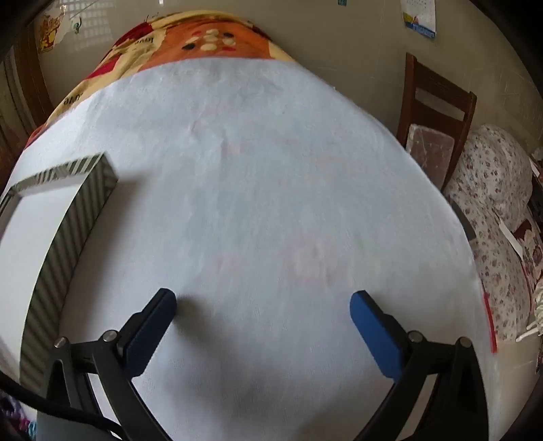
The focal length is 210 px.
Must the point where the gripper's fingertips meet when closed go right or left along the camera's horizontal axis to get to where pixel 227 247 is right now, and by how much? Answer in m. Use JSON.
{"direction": "left", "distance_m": 0.023}

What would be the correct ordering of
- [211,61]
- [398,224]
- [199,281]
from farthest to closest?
[211,61]
[398,224]
[199,281]

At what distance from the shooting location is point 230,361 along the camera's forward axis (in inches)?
3.66

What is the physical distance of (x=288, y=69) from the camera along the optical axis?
9.81 inches

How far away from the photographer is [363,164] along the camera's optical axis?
0.183 meters

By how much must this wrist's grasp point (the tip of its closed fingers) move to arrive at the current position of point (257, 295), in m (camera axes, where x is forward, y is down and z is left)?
(-0.015, 0.000, 0.004)

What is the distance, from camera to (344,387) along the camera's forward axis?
0.083 meters

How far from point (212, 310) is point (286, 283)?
4.6 centimetres

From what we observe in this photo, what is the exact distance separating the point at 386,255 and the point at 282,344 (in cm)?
9.2

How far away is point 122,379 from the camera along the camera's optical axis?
0.042m

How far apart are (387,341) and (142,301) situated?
133 mm

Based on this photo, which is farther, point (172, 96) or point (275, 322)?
point (172, 96)

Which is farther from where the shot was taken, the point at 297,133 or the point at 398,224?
the point at 297,133

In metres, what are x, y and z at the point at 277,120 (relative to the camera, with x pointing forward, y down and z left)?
(0.212, -0.126, -0.017)

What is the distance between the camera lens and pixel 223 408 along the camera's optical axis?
77 millimetres

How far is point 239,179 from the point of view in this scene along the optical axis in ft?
0.545

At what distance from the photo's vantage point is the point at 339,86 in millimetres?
523

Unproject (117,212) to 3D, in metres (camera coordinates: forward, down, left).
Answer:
(0.148, -0.016, 0.126)

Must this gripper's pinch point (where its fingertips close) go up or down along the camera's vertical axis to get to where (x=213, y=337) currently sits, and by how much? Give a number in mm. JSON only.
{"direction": "down", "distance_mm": 21}

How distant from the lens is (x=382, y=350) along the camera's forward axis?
0.213 feet

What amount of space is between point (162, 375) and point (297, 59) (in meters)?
0.708

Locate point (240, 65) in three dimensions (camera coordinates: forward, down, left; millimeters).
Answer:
(240, -252, 33)

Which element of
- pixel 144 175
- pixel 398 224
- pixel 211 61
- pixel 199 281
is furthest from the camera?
pixel 211 61

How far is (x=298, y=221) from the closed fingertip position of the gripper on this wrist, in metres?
0.052

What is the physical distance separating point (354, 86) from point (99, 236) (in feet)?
2.509

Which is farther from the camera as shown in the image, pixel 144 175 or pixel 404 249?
pixel 144 175

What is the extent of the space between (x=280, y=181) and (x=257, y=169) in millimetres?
24
